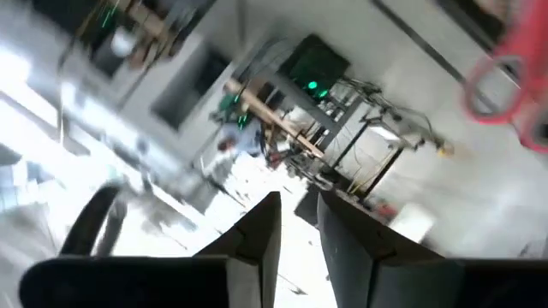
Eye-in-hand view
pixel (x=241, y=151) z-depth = 3.88 m
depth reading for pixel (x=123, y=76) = 3.70 m
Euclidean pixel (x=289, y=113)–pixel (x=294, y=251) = 2.06 m
